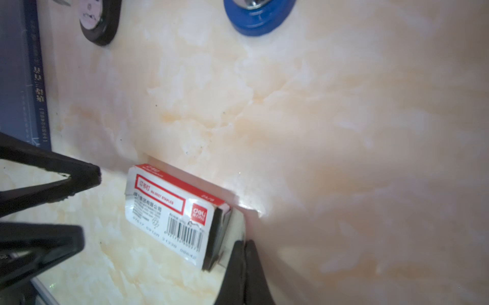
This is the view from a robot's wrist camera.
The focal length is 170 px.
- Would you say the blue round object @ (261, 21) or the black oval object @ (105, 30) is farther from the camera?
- Comparing the black oval object @ (105, 30) and the blue round object @ (261, 21), the more distant object is the black oval object.
